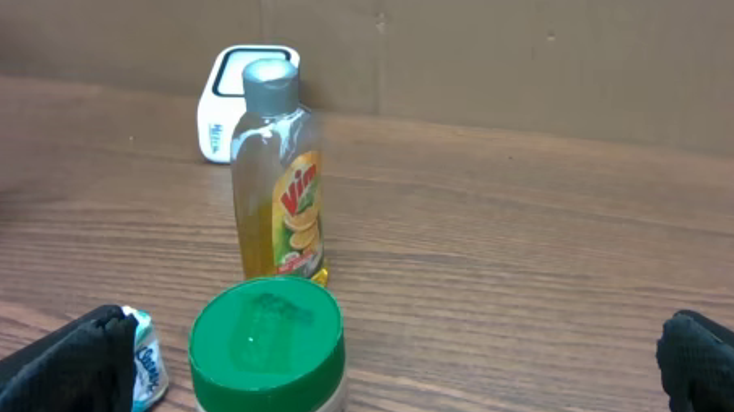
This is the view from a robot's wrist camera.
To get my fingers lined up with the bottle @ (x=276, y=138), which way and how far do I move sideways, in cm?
Left 7.8 cm
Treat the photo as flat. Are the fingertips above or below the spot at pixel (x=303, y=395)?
Above
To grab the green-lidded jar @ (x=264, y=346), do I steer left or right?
Left
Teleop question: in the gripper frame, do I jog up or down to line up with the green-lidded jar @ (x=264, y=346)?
Down
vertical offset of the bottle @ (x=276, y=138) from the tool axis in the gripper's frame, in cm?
Down 5.1 cm
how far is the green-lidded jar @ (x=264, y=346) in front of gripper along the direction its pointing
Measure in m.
0.090 m
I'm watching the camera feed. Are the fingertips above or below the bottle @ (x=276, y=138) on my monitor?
Below
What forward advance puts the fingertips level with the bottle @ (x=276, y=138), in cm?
20.0 cm
